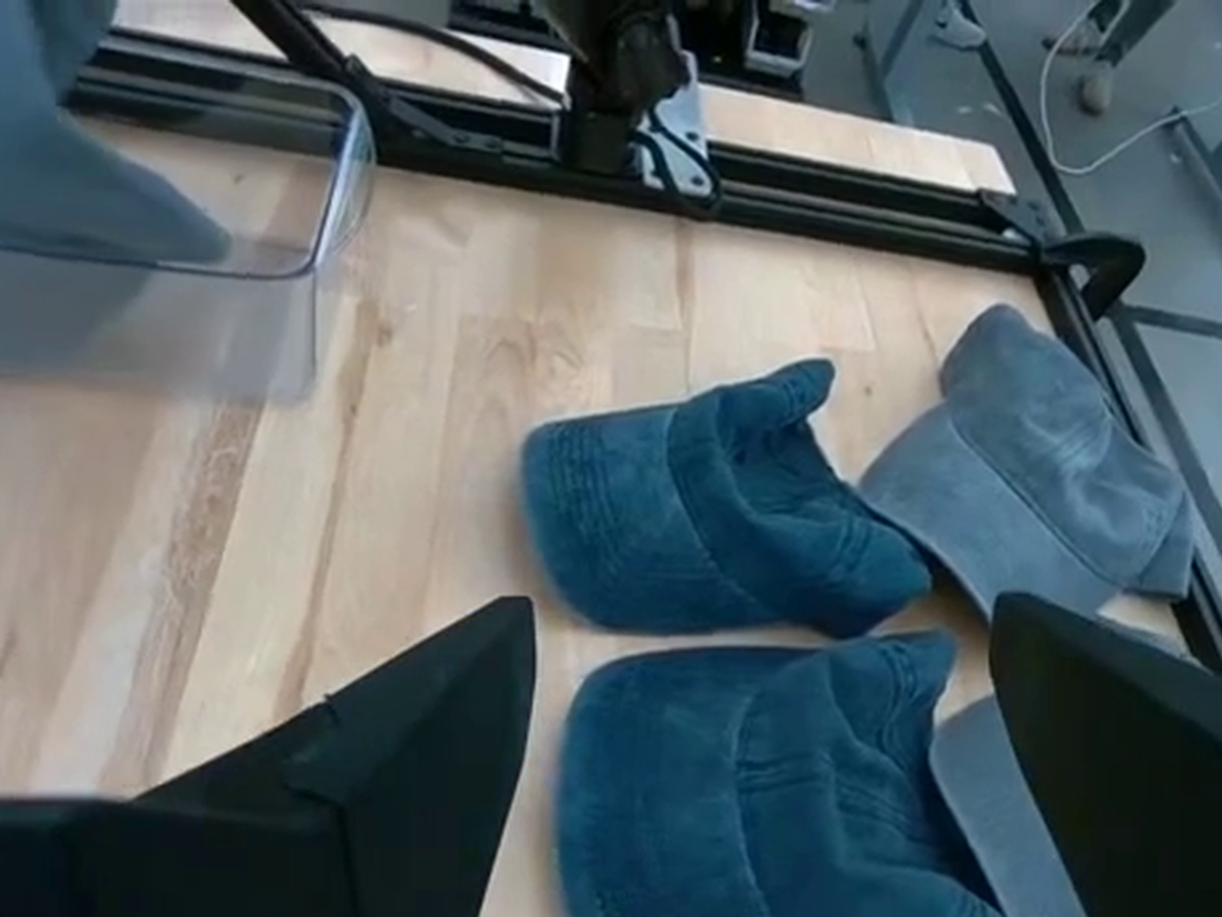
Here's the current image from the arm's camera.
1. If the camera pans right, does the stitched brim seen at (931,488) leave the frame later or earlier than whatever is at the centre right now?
Later.
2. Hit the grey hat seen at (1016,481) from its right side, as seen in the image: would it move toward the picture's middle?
Yes.
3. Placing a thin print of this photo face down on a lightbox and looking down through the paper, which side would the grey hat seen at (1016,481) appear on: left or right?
Left.
